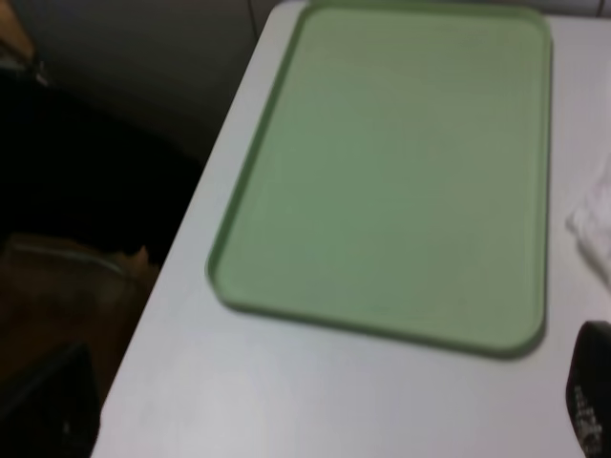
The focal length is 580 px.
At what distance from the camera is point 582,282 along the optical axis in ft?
1.280

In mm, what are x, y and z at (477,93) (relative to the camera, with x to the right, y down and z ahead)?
(145, -111, 491)

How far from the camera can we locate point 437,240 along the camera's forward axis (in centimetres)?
41.7

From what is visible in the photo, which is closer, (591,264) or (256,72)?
(591,264)

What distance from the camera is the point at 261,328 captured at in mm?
405

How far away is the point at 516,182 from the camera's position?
1.424 ft

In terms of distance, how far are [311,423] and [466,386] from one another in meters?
0.099

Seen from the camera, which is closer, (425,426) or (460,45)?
(425,426)

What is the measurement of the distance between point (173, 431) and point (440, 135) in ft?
0.969

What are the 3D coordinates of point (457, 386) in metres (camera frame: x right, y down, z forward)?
(0.096, 0.101, 0.366)

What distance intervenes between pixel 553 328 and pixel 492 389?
0.058 m

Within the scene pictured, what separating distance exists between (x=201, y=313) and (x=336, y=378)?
108 millimetres

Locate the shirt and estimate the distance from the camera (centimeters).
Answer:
[591, 230], 40.7 centimeters

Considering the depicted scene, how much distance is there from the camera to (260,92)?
53.0 cm

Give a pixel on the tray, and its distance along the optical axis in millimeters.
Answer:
(390, 173), 453 millimeters

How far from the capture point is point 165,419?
380 mm

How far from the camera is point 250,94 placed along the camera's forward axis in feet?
1.736

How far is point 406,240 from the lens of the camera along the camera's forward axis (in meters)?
0.420
